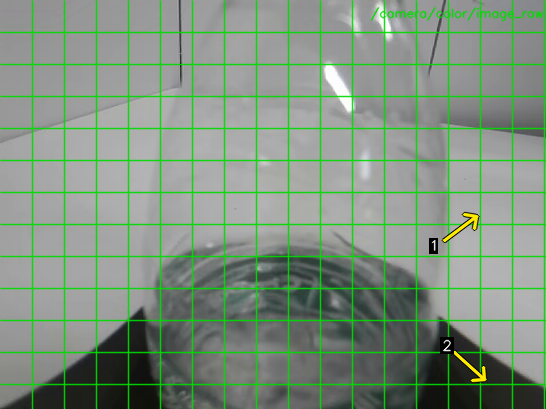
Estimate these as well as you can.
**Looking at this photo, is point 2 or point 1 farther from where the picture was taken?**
Point 1

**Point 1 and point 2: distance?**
316 millimeters

